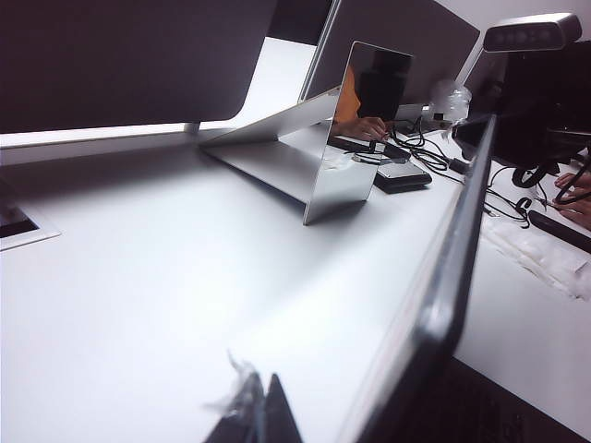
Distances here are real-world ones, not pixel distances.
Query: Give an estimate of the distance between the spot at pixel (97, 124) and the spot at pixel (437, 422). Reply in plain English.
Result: I get 49.6 cm.
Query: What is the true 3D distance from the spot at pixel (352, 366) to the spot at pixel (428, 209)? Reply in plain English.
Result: That's roughly 47.0 cm.
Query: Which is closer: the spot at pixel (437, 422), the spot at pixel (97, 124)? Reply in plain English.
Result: The spot at pixel (437, 422) is closer to the camera.
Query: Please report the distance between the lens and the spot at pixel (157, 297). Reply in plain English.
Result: 35.9 cm.
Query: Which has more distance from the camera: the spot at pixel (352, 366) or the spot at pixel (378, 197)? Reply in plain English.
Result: Farther: the spot at pixel (378, 197)
